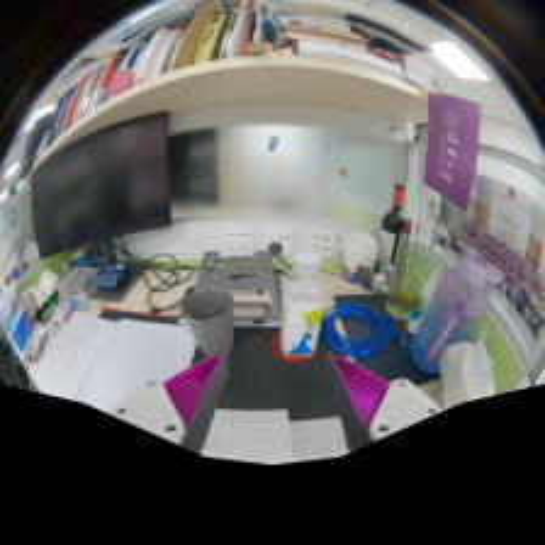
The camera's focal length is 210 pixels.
The distance from the camera to the surface at column 281, row 429 is 0.224 m.
Of the surface at column 266, row 195 and the surface at column 378, row 334, the one in front from the camera's view is the surface at column 378, row 334.
In terms of distance to the camera, between the surface at column 322, row 234 and the surface at column 229, row 424 the larger belongs to the surface at column 322, row 234.
